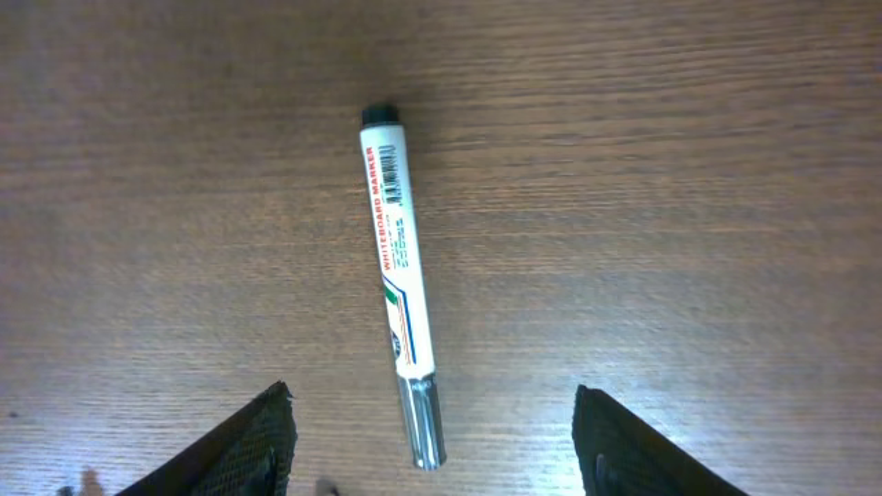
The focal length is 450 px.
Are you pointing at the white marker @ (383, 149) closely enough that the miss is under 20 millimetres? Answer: No
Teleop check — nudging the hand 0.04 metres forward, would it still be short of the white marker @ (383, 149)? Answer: Yes
